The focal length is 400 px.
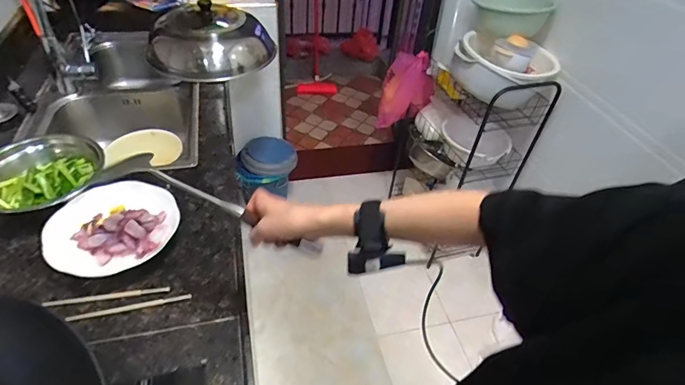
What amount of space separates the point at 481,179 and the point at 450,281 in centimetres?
40.5

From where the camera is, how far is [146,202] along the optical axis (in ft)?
2.496

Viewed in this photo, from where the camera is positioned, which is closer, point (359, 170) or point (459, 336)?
point (459, 336)

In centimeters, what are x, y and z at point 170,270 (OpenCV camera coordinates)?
(-29.0, 13.1, 68.1)

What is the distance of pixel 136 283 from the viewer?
2.156 ft

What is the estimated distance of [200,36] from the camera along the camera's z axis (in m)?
1.172

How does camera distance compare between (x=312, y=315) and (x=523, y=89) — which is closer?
(x=523, y=89)

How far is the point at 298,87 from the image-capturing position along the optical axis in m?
2.643

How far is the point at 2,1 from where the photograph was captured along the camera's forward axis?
113.4 centimetres

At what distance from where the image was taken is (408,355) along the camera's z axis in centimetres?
137.7

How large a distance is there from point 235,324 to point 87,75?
0.843m

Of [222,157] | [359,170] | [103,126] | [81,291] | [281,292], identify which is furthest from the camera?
[359,170]

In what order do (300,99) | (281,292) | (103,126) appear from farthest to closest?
(300,99) > (281,292) > (103,126)

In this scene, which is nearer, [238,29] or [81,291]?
[81,291]

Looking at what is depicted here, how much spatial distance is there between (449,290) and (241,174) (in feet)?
3.086

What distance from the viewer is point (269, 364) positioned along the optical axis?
1.322m

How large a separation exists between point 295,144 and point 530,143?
1279 mm

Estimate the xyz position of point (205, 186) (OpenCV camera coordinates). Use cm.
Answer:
(-28.6, -1.4, 84.4)

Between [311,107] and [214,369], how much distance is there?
7.275 feet

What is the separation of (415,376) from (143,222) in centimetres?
102.9

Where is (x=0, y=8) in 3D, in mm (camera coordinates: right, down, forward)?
(-953, -512, 1127)

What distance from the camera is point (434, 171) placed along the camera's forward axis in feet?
5.439

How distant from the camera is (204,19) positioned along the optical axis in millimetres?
1235
